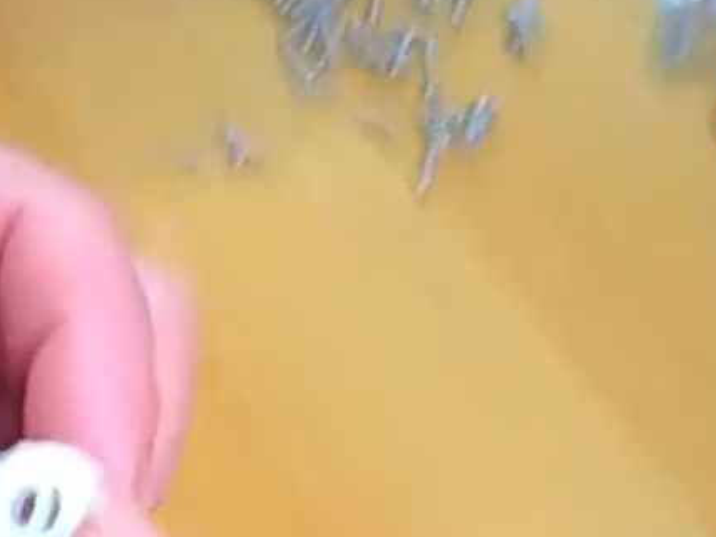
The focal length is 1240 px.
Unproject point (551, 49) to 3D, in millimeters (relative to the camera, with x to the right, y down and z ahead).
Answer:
(43, -49, 274)

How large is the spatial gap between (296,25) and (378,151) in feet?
0.125

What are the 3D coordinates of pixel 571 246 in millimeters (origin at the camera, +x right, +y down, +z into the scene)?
(44, -5, 257)

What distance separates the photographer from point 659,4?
0.898ft

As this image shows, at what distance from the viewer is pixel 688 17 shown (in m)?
0.270

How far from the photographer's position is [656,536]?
9.21 inches

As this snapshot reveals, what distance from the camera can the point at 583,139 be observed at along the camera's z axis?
26.6 centimetres

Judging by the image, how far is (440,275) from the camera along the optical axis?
0.258m

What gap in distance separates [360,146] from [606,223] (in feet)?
0.183

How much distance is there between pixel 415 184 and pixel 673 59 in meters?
0.062

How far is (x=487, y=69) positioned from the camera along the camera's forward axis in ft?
0.899

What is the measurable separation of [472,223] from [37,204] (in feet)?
0.438

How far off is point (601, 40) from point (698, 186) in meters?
0.040

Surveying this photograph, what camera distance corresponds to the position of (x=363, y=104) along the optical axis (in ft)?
0.906

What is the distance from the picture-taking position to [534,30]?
0.905ft

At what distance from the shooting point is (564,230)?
259 millimetres

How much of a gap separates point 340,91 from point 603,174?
0.201 ft

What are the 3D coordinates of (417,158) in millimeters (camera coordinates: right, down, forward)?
(13, -24, 270)
